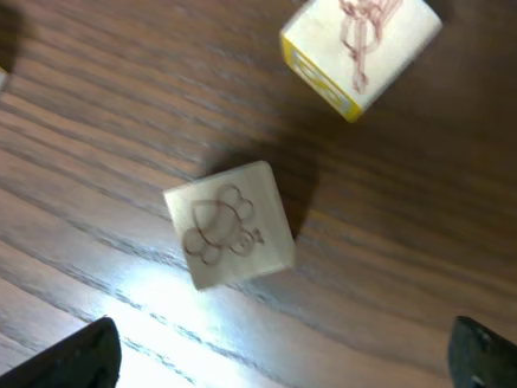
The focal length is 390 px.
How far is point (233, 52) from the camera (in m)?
0.132
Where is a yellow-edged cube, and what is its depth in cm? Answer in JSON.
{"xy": [359, 47], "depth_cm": 10.0}
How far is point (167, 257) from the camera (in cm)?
14.0
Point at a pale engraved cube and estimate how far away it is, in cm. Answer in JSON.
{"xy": [228, 225], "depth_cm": 10.7}
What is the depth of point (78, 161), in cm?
13.8
